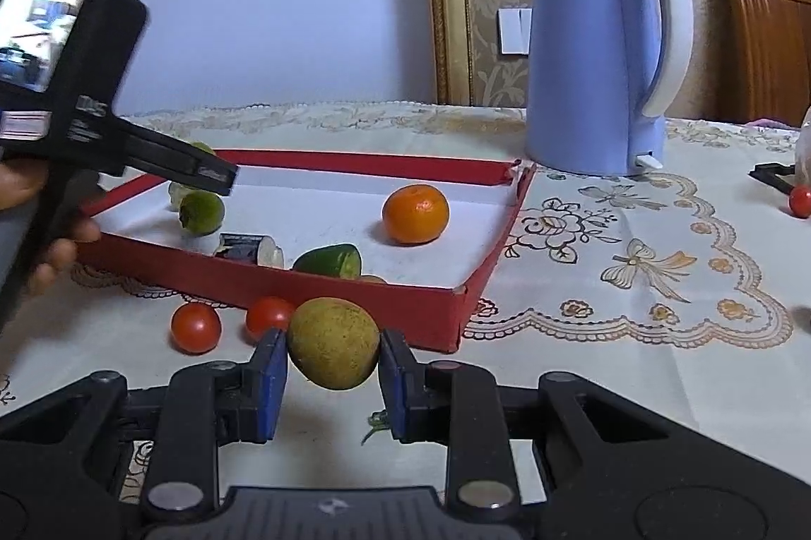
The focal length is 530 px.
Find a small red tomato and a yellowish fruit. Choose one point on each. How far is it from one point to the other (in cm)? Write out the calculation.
Small red tomato: at (194, 325), depth ≈ 25.6 cm
Yellowish fruit: at (331, 334), depth ≈ 12.8 cm
Gap in the image plane ≈ 7.3 cm
Depth gap = 25.6 - 12.8 = 12.8 cm
Straight-line distance = √(gap in the image plane² + depth gap²) = √(7.3² + 12.8²) = 14.7 cm
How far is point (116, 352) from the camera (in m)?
0.264
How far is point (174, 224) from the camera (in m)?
0.429
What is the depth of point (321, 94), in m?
1.144
